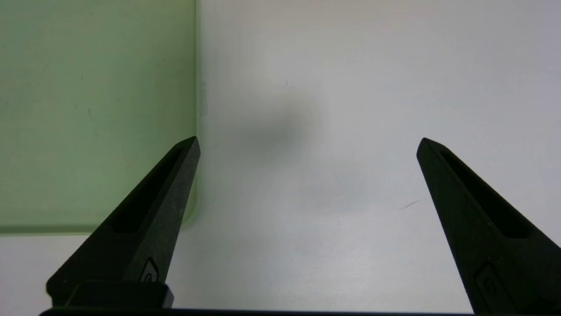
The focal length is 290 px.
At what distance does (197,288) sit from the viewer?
0.268 m

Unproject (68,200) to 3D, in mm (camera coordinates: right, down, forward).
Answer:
(-204, 39, 268)

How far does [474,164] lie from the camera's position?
0.901ft

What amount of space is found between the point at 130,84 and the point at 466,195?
288 millimetres

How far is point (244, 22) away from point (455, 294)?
0.332 m

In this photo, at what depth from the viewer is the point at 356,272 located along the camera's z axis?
0.270 m

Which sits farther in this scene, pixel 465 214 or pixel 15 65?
pixel 15 65

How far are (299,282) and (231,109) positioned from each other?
17.8cm

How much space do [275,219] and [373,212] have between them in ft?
0.307

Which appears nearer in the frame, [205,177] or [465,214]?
[465,214]

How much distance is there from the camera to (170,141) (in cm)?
27.1

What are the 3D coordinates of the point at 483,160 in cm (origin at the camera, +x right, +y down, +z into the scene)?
(19.6, 0.1, 27.5)

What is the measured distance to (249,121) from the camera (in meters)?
0.273

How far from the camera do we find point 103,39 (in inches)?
10.74

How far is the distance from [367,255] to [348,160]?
0.302 feet

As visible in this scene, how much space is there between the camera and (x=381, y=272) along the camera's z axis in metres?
0.270

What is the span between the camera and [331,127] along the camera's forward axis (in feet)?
0.899

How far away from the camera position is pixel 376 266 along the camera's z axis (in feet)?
0.886

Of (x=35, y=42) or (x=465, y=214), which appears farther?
(x=35, y=42)

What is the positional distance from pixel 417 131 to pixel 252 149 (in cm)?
16.1

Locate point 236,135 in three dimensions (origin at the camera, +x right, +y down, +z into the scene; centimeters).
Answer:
(-4.4, -2.3, 27.3)
